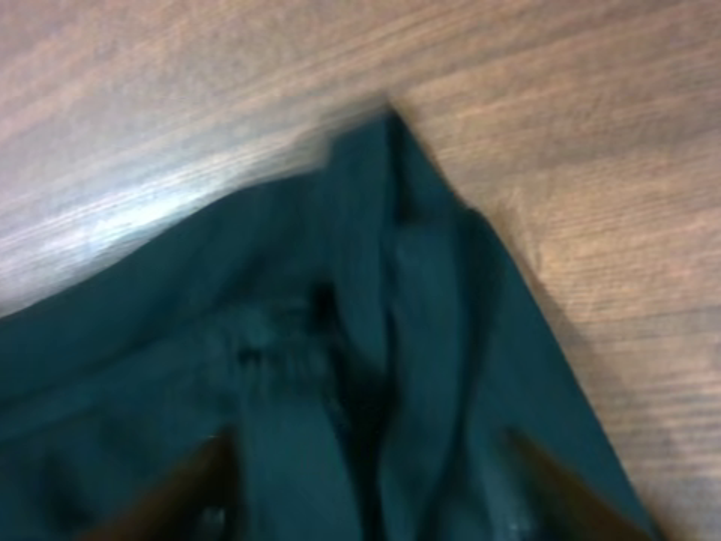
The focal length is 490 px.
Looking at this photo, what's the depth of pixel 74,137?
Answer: Around 26cm
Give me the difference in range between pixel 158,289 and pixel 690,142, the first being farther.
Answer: Around 8cm
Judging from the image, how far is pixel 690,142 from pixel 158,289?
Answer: Around 21cm
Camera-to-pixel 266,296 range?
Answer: Around 20cm
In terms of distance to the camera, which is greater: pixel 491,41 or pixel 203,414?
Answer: Pixel 203,414
